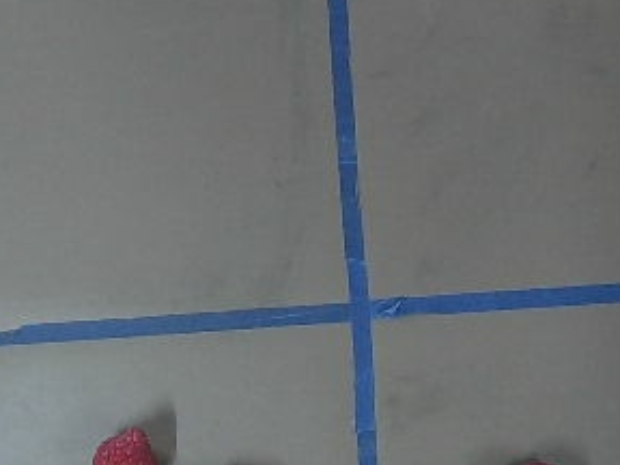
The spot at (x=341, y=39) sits 20.3 in from the camera.
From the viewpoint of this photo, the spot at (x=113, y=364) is 20.1 in away.
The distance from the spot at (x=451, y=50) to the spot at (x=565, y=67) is 2.3 in.
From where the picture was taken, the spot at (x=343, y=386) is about 20.1 in away.
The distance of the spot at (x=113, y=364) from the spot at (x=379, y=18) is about 8.8 in.
